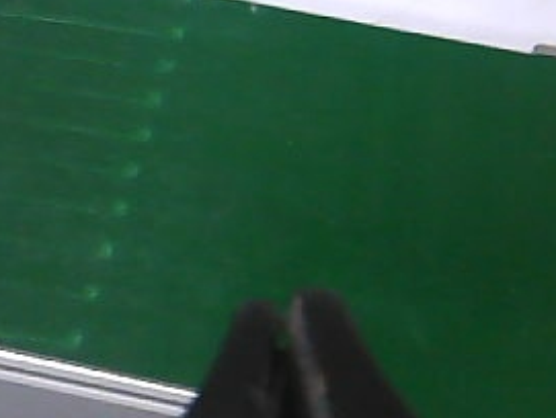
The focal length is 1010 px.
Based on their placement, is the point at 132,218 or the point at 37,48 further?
the point at 37,48

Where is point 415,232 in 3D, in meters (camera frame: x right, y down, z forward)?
(0.044, 0.007, 0.322)

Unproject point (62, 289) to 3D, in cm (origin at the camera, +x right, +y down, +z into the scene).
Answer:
(-6.4, 2.4, 30.6)

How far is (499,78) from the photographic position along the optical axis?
0.35 m

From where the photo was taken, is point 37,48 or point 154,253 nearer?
point 154,253

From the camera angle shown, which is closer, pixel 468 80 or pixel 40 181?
pixel 40 181

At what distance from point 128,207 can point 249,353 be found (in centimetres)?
22.7

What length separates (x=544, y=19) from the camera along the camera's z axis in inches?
18.15

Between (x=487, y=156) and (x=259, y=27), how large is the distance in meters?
0.09

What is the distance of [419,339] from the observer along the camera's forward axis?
305mm

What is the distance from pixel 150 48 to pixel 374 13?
0.14 m

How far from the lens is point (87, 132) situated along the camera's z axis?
0.33 m

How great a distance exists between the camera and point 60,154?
33.0cm

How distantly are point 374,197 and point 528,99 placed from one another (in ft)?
0.23

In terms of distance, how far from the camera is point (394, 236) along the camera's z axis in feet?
1.05

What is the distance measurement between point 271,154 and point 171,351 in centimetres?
7.5

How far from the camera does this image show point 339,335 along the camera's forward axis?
104mm

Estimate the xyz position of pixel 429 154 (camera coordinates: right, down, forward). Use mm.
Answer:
(51, -18, 337)

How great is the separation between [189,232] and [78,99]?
64 mm

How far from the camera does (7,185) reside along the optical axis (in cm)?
32.3

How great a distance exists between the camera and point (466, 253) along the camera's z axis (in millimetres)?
320
